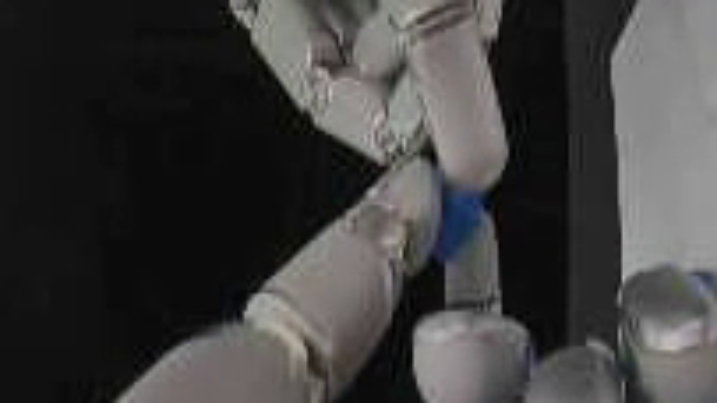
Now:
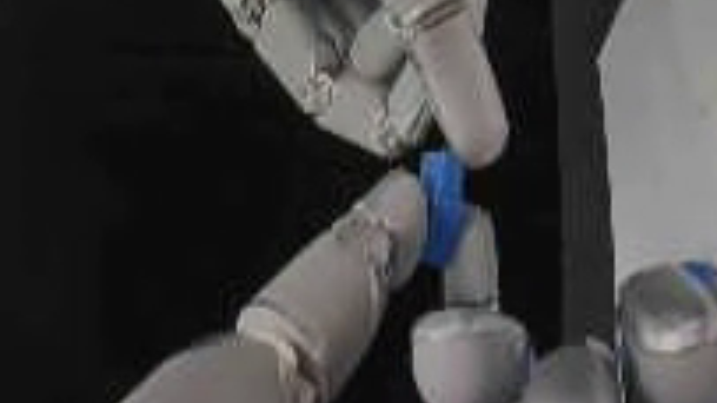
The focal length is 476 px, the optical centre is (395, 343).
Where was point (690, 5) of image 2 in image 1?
[706, 11]
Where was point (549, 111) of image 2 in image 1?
[558, 110]
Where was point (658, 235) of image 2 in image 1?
[665, 241]
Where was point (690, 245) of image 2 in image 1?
[698, 254]
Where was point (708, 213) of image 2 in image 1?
out of view
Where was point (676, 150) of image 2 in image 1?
[687, 157]
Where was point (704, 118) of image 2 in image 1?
out of view
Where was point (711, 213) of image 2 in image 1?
out of view
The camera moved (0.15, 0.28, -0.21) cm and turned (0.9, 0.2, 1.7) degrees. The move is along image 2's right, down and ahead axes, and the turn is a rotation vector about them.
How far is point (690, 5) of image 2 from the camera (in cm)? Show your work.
Match in image 1: (706, 11)
Lens distortion: too large to triangulate
Depth ≈ 20.4 cm
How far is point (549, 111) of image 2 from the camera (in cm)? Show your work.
Match in image 1: (558, 110)
Lens distortion: too large to triangulate
Depth ≈ 57.9 cm
